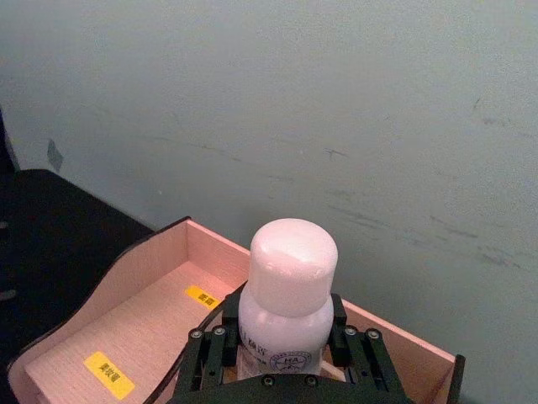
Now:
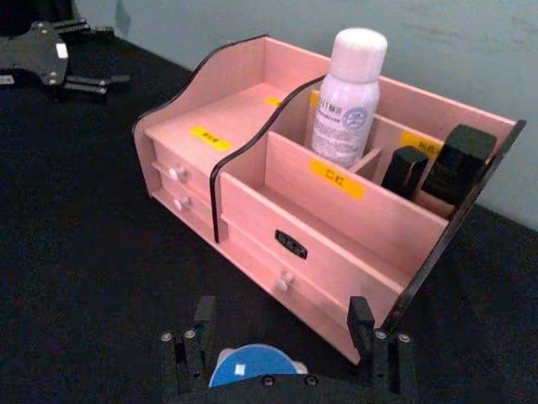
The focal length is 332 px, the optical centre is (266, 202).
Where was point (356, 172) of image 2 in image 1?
out of view
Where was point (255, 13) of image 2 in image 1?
[183, 172]
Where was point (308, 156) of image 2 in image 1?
out of view
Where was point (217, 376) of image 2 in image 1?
out of view
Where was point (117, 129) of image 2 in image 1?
[18, 310]
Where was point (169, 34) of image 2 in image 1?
[100, 176]
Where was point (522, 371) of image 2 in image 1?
out of view
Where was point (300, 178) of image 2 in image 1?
out of view
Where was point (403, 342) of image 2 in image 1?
on the gripper
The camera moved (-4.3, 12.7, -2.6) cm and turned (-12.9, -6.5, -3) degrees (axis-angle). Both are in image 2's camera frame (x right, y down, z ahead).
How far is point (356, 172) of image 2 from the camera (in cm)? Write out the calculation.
Same point in image 1: out of view, so can't triangulate
Depth ≈ 26.5 cm
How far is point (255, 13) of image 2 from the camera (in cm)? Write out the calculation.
Same point in image 1: (183, 172)
Lens distortion: small
With the camera's turn undone = (183, 172) rotated by (12.9, 6.5, 3) degrees = (223, 92)
Disparity in y = 92 - 13 = 79 px
Pixels from centre = 92 - 202 = -110 px
Depth = (focal length · move down - pixels from centre · move ahead) / disparity = (332 · 12.7 - (-110) · (-2.6)) / 79 = (4216.4 - 286) / 79 = 3930.4 / 79 = 49.8 cm
